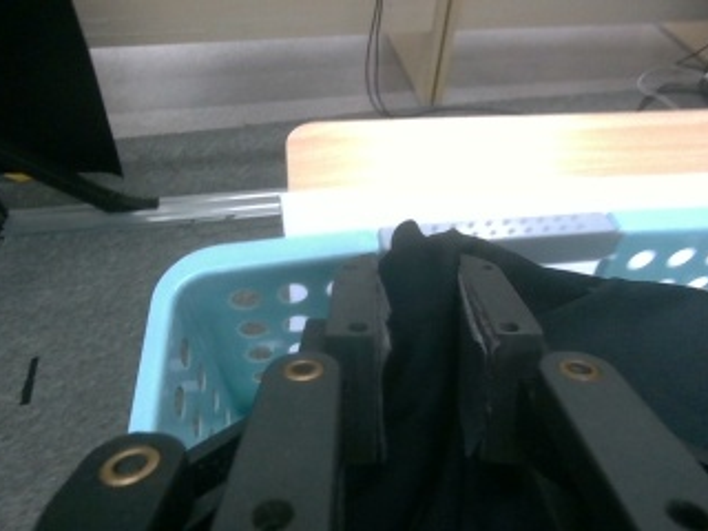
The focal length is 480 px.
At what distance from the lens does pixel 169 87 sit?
58.36 inches

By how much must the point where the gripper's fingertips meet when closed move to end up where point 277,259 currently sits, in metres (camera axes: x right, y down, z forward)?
(-0.036, -0.009, 0.036)

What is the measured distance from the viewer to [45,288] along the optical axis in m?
1.035

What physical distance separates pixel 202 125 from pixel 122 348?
70.5 centimetres

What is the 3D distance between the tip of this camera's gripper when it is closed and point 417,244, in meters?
0.016

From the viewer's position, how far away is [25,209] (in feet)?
3.770

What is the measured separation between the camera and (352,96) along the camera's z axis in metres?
1.500

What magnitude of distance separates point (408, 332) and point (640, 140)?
1.183 ft

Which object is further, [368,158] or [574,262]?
[368,158]

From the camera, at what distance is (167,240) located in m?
1.125

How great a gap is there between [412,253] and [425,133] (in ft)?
0.877

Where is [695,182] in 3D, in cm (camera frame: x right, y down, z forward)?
(22.6, -5.5, 30.8)

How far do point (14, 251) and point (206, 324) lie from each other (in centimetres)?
117.7

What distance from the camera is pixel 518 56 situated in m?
1.695

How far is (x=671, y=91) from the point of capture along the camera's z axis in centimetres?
163.5

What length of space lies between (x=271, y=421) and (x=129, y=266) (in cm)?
113.0

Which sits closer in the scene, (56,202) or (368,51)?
(56,202)

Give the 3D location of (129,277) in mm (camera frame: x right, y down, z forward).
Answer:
(-490, 27, 1061)

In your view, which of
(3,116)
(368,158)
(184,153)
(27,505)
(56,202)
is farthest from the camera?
(184,153)

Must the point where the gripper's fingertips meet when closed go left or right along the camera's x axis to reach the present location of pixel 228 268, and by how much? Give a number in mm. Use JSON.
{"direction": "left", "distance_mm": 51}

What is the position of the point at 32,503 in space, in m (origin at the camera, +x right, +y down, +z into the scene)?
(-0.526, 0.389, 0.794)

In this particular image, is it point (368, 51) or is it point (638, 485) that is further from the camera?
point (368, 51)

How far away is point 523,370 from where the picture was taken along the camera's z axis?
0.249ft

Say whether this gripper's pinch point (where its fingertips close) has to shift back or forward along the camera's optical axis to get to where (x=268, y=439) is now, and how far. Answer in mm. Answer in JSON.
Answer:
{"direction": "back", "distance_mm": 56}

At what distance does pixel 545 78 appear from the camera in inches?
64.58

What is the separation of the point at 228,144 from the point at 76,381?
0.714 metres

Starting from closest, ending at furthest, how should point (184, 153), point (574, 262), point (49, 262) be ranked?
point (574, 262)
point (49, 262)
point (184, 153)
